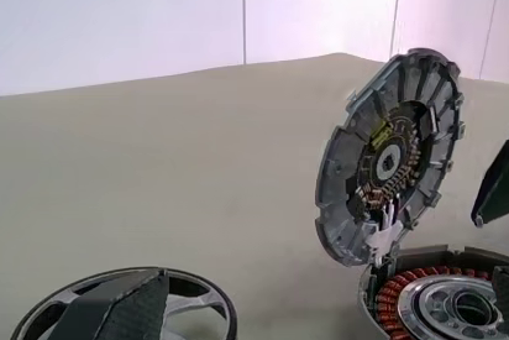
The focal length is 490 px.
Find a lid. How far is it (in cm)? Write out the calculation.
Position in the image: (384, 165)
Edge pixels: (348, 265), (427, 50)
Apparent span = √((427 - 348)² + (265 - 50)²) = 229 px
Actual span ≈ 9.0 cm
Distance from the camera = focal length × actual span / apparent span = 490 × 9.0 / 229 = 19.3 cm
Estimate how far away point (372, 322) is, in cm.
19.7
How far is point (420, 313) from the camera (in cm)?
20.4
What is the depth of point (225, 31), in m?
0.786
